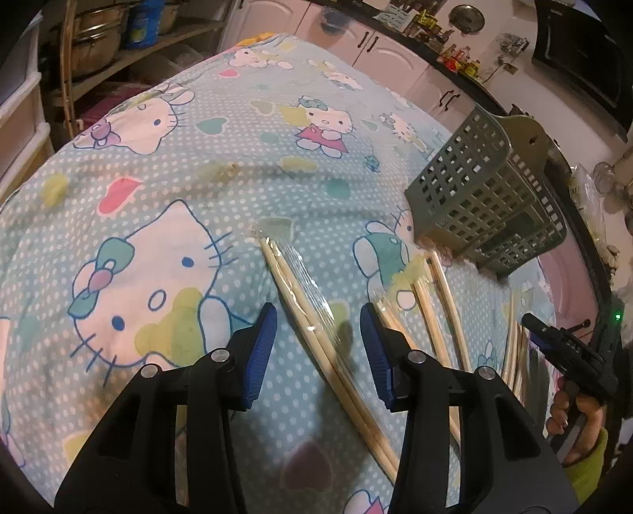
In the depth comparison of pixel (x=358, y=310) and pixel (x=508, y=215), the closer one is pixel (x=358, y=310).
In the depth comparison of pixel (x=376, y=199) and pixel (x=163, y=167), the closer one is pixel (x=163, y=167).
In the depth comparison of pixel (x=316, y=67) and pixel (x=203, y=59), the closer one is pixel (x=316, y=67).
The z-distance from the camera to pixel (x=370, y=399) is 11.7 centimetres.
